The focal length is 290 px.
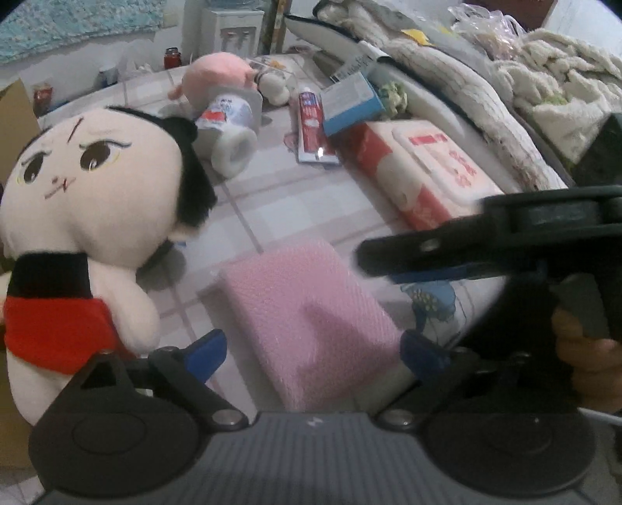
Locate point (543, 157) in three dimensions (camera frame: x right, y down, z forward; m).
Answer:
(0.303, -0.144, 0.274)

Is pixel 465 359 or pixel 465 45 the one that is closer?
pixel 465 359

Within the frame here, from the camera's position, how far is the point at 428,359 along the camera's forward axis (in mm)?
109

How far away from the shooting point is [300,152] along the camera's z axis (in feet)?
0.949

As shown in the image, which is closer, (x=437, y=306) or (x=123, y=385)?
(x=123, y=385)

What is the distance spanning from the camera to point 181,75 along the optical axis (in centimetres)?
34.0

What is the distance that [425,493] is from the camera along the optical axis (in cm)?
3.7

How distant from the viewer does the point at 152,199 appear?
13.6 centimetres

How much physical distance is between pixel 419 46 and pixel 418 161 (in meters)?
0.221

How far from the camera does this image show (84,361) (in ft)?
0.331

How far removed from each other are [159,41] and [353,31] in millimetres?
1368

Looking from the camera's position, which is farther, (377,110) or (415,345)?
(377,110)

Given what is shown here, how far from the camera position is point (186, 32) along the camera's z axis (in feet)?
3.501

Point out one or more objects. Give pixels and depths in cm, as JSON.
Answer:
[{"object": "checked tablecloth", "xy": [272, 202], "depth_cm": 25.3}, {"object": "tissue roll", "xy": [229, 128], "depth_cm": 23.1}, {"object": "red-and-white wipes pack", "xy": [428, 167], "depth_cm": 24.8}, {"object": "pink plush", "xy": [218, 74], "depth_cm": 23.8}, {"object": "big-headed doll", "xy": [93, 202], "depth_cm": 10.9}, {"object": "toothpaste box", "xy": [353, 105], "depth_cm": 28.4}]

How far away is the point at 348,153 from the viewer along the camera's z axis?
1.033 ft

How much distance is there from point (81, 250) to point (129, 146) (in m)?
0.063

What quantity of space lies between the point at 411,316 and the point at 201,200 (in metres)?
0.171

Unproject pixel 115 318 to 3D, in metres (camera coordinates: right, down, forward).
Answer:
(-0.095, 0.024, 0.115)
